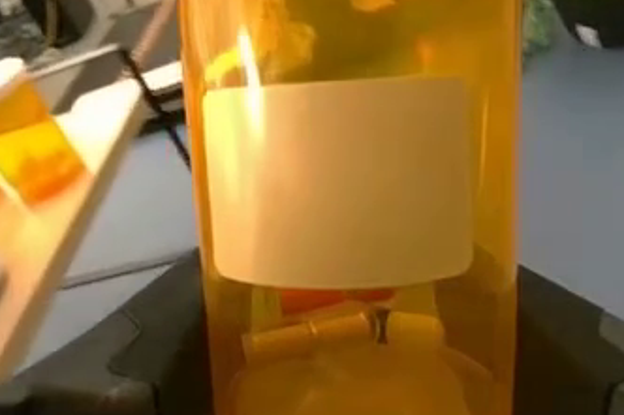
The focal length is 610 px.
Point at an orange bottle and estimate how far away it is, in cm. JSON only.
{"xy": [337, 168], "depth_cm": 6.4}
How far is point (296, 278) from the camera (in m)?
0.07
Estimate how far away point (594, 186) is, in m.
0.38
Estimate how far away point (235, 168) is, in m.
0.07
